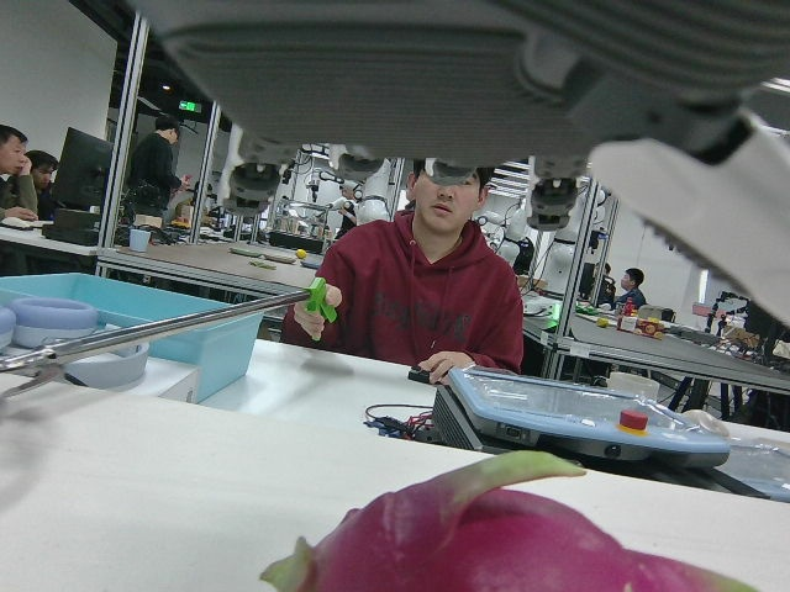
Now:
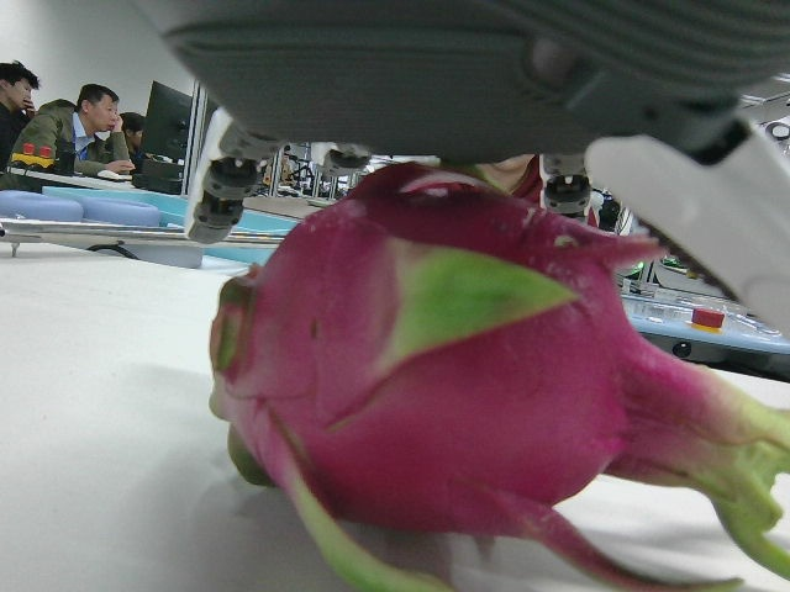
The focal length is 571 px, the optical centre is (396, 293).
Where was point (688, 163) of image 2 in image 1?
moved
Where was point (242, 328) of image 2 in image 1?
out of view
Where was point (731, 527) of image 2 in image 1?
out of view
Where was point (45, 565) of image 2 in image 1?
out of view
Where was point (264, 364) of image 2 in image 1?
out of view
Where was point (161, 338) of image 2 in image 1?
[134, 518]
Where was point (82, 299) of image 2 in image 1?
[39, 463]
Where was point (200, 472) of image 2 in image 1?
out of view
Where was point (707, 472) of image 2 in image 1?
out of view
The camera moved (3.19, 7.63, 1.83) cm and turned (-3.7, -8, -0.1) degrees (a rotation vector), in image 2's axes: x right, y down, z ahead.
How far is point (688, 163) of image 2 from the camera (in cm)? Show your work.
Same point in image 1: it moved, so can't triangulate
Depth by eye ≈ 8.1 cm
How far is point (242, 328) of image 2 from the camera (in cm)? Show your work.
Same point in image 1: out of view, so can't triangulate
Depth by eye ≈ 13.7 cm
